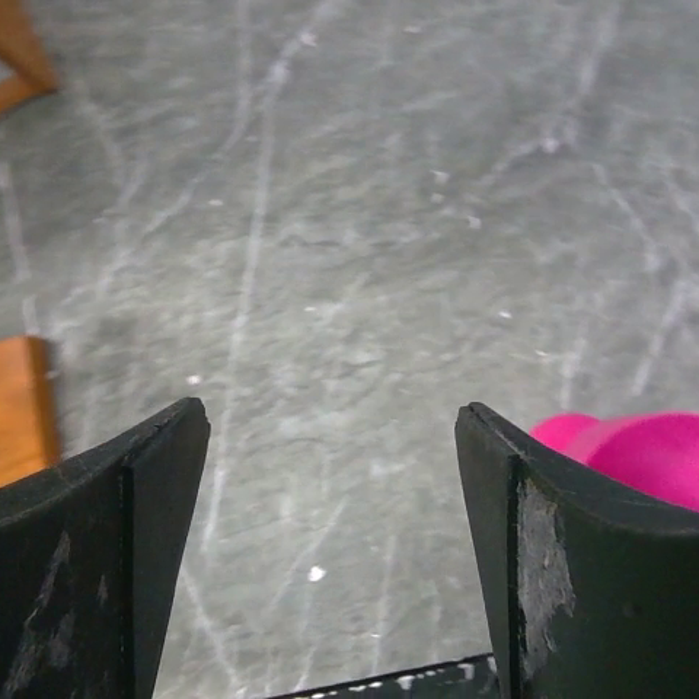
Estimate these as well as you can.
end effector tip to the pink bowl @ (696, 462) distance: 16.3 centimetres
